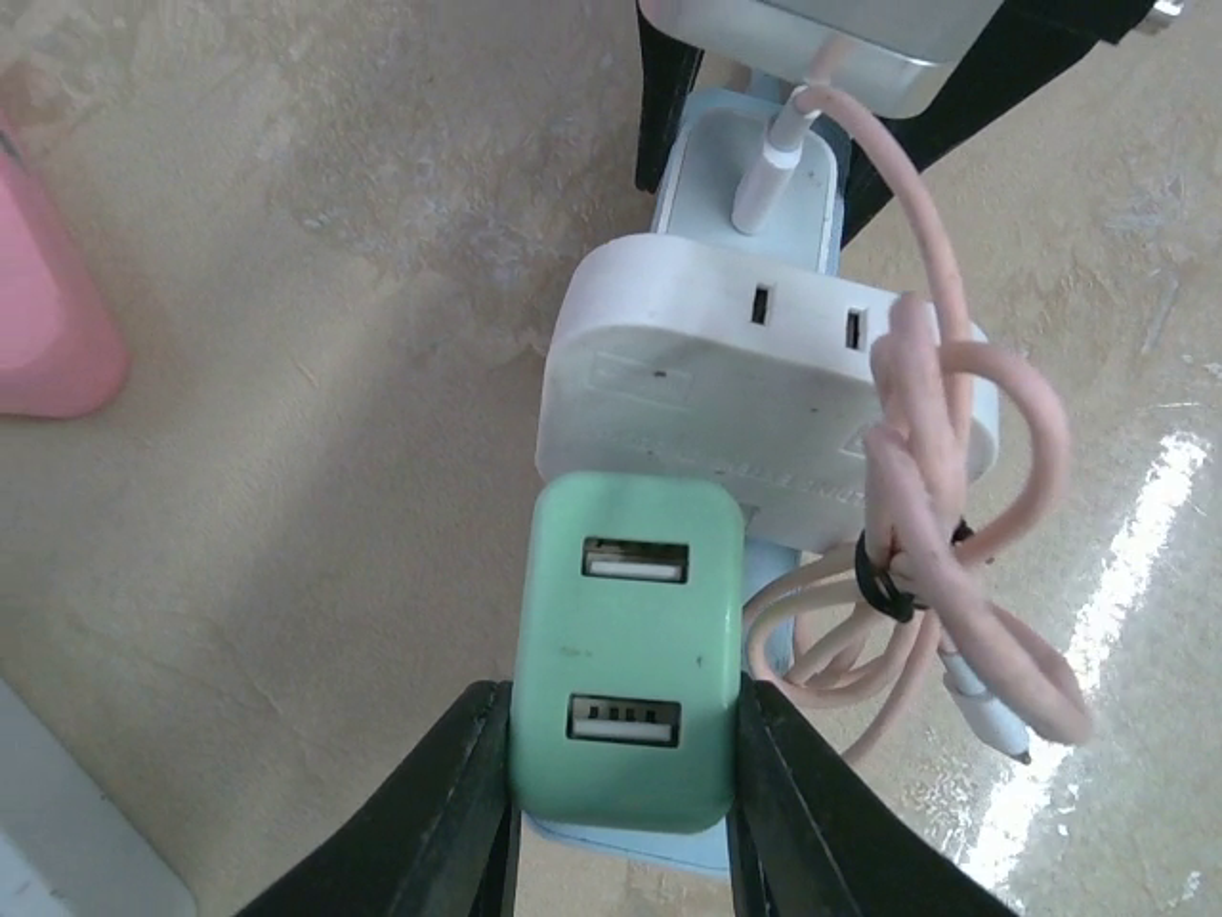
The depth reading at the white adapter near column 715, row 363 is 99 mm.
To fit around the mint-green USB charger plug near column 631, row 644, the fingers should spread 25 mm.
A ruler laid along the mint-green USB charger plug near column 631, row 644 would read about 39 mm.
